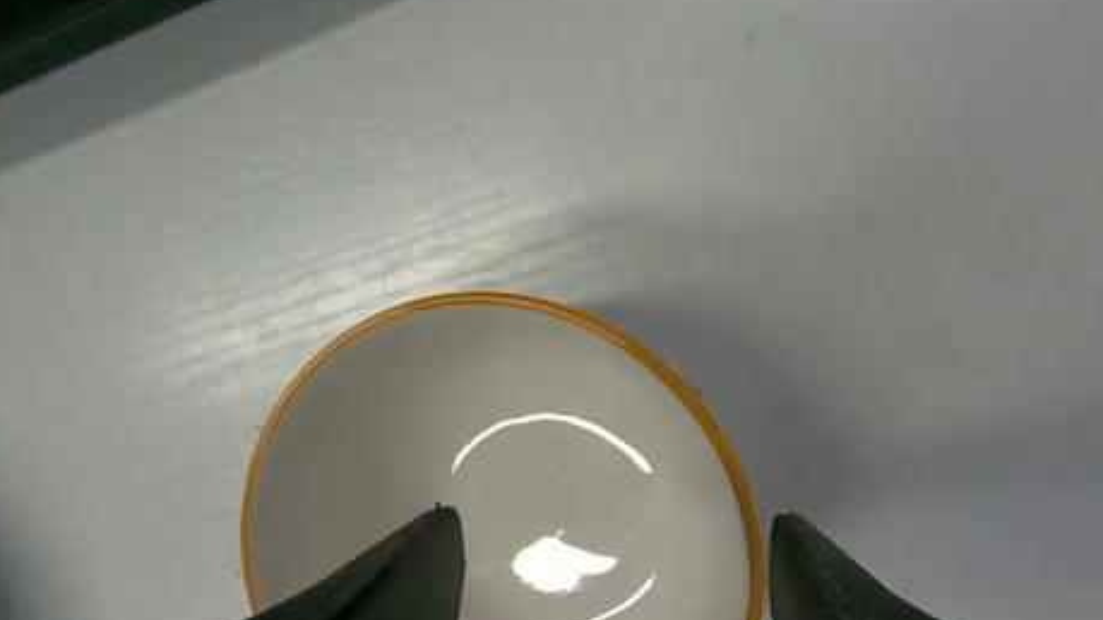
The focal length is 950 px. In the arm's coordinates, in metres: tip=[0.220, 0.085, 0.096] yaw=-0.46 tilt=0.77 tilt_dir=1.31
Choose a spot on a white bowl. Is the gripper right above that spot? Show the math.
White bowl: at (505, 407)
Going straight down, the gripper lands at: (696, 452)
Gap right in the image ≈ -0.050 m
Gap up in the image ≈ 0.010 m
Image right, in the arm's axes = (cos(yaw), sin(yaw)) = (cos(-0.46), sin(-0.46)) = (0.896, -0.444)
Image up, in the arm's axes = (-sin(yaw), cos(yaw)) = (0.444, 0.896)
Move = gap right × image right + gap up × image up = -0.050 × (0.896, -0.444) + 0.010 × (0.444, 0.896) = (-0.040, 0.031) m
Goal = tip + move = (0.220, 0.085) + (-0.040, 0.031) = (0.180, 0.116) m
Length of the move = √((-0.040)² + 0.031²) = 0.051 m
Lined up (within 0.02 m)? 0.051 ≥ 0.02, so no
